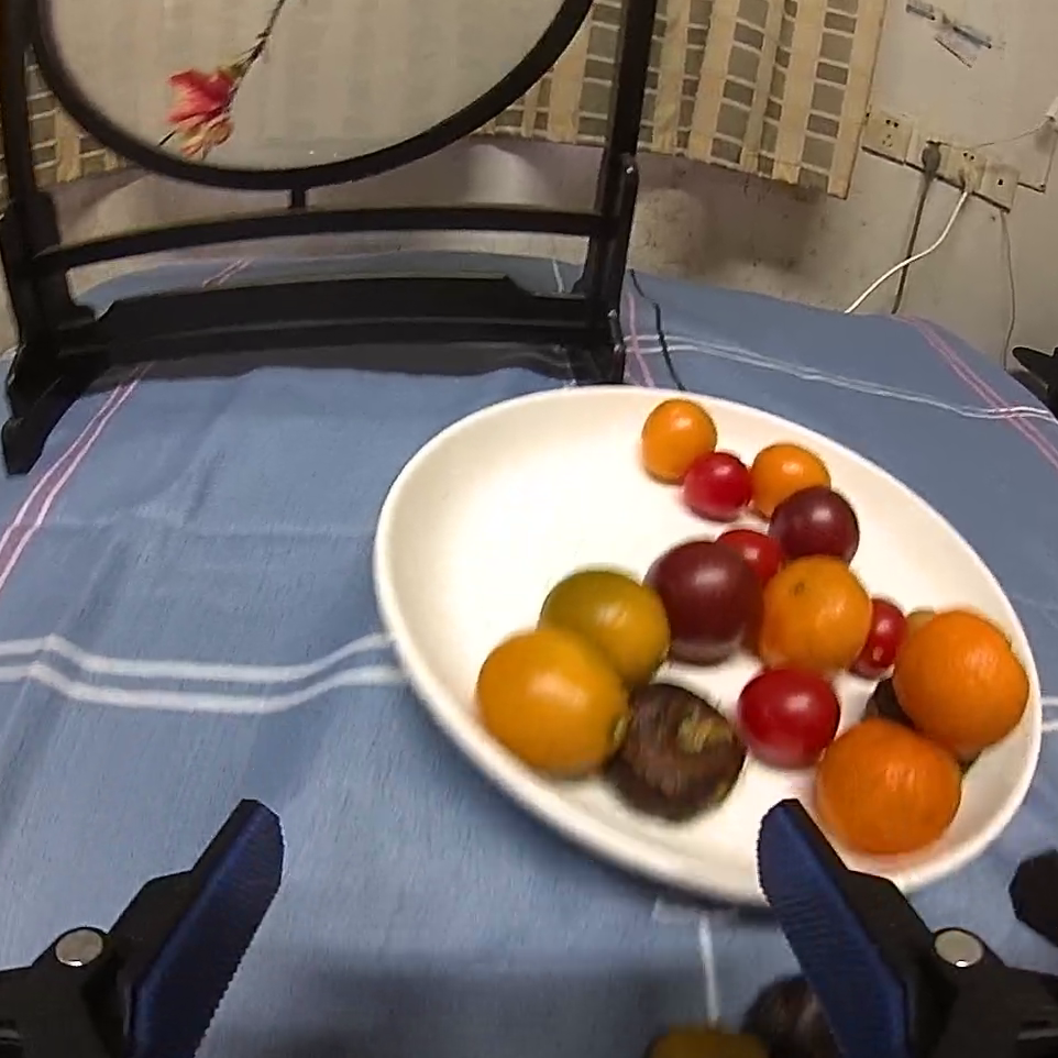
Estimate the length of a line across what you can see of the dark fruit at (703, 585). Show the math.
True span: about 3.9 cm
Edge pixels: (689, 543), (728, 656)
Span in the image = sqrt((728 - 689)^2 + (656 - 543)^2) = 120 px
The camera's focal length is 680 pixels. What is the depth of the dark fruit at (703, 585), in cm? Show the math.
Depth = focal length * true span / span in the image = 680 * 3.9 / 120 = 22.1 cm
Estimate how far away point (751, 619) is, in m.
0.213
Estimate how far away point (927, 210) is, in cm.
82.7
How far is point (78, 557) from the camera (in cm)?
24.5
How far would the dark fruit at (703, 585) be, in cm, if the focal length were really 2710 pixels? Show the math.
Depth = focal length * true span / span in the image = 2710 * 3.9 / 120 = 88.1 cm
